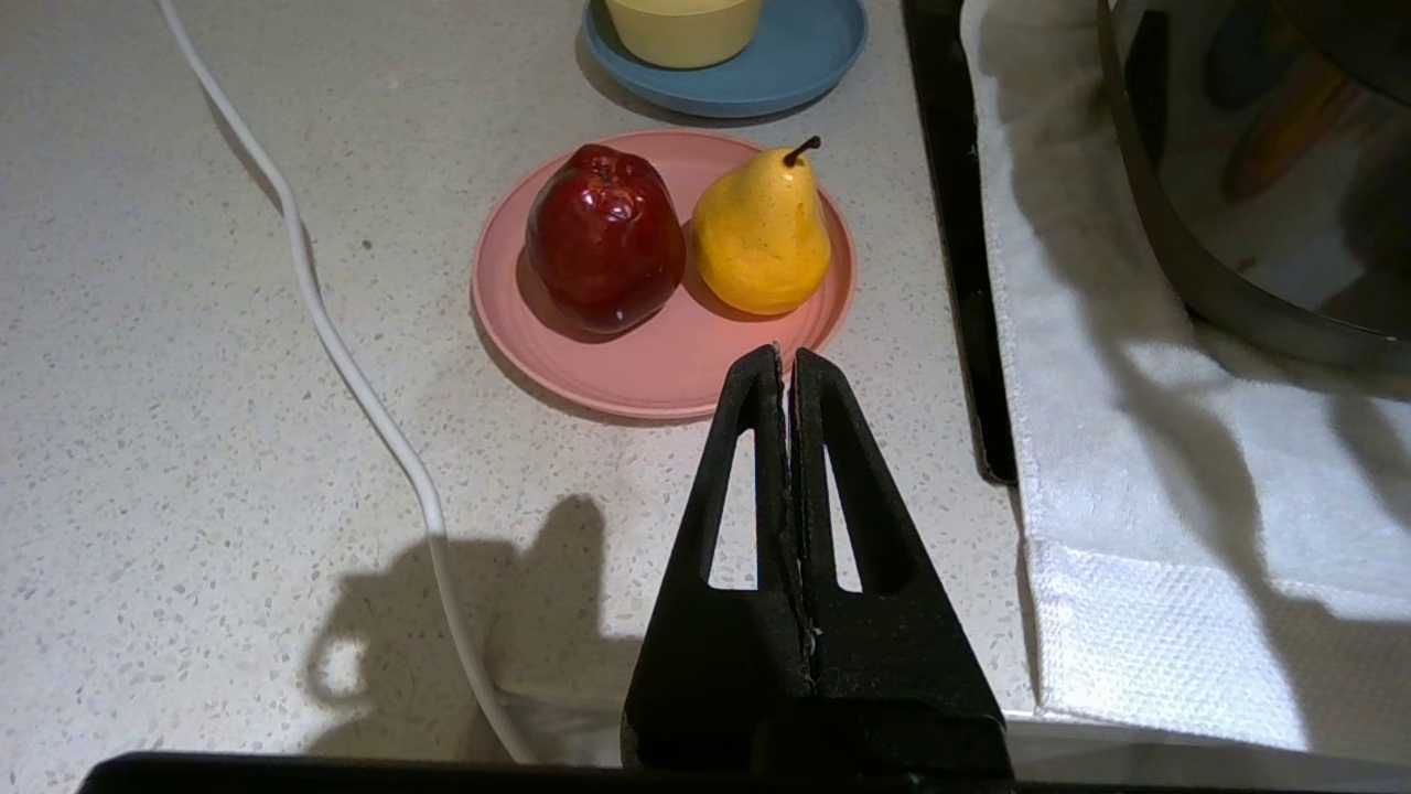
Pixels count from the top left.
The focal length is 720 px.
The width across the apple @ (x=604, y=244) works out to 7 centimeters.
